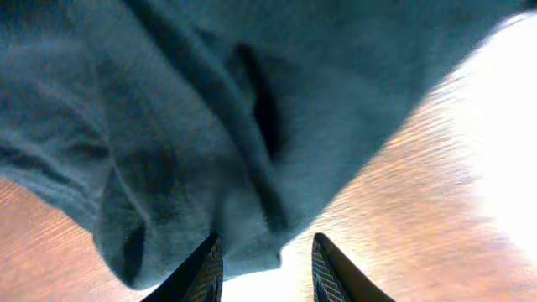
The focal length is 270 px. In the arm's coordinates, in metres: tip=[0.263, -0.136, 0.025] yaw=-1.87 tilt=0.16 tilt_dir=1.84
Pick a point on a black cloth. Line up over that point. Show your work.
Black cloth: at (200, 112)
Going straight down, the gripper lands at: (274, 206)
Gap right in the image ≈ -0.026 m
Gap up in the image ≈ 0.041 m
Image right, in the arm's axes = (cos(yaw), sin(yaw)) = (cos(-1.87), sin(-1.87)) = (-0.295, -0.956)
Image up, in the arm's axes = (-sin(yaw), cos(yaw)) = (0.956, -0.295)
Move = gap right × image right + gap up × image up = -0.026 × (-0.295, -0.956) + 0.041 × (0.956, -0.295) = (0.047, 0.013) m
Target = tip + move = (0.263, -0.136) + (0.047, 0.013) = (0.310, -0.123) m
Length of the move = √(0.047² + 0.013²) = 0.049 m
Lined up to begin with (within 0.02 m)? 0.049 ≥ 0.02, so no
